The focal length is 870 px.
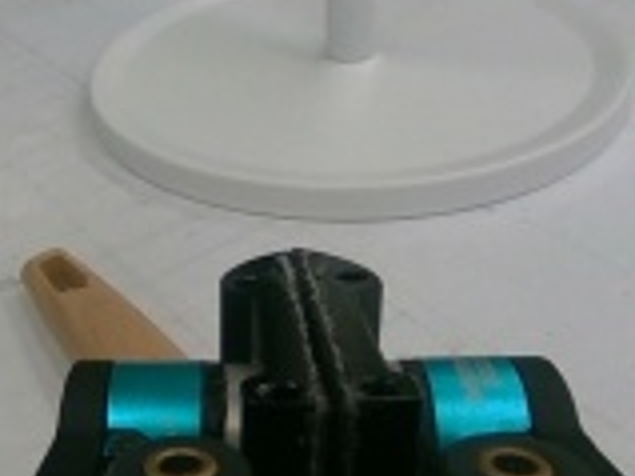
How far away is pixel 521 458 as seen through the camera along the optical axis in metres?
0.07

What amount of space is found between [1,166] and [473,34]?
0.640ft

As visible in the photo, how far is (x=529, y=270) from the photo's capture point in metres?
0.26

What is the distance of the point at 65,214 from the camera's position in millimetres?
283

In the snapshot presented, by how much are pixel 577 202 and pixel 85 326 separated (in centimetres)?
15.8

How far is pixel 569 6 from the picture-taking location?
1.287 ft

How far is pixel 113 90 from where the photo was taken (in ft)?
1.10

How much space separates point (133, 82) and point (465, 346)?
0.595ft

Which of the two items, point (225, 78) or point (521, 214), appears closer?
point (521, 214)

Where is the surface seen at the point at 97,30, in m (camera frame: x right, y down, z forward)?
(-0.108, -0.101, 0.420)

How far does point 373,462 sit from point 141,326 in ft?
0.47

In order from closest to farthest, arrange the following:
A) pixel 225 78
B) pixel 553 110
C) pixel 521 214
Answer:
pixel 521 214, pixel 553 110, pixel 225 78

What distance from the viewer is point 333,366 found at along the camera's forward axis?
0.08 meters

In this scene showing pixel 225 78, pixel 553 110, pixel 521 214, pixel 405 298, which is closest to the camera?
pixel 405 298

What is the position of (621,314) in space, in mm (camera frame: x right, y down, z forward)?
(78, 20, 238)

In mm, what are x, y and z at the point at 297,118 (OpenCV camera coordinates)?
(-8, -42, 311)

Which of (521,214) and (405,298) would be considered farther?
(521,214)

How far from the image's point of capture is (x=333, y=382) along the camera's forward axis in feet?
0.26

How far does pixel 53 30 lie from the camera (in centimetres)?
42.6

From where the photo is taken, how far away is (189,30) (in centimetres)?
38.5

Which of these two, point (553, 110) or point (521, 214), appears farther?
point (553, 110)

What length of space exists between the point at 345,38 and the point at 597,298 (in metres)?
0.15

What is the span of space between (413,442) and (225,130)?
0.24m
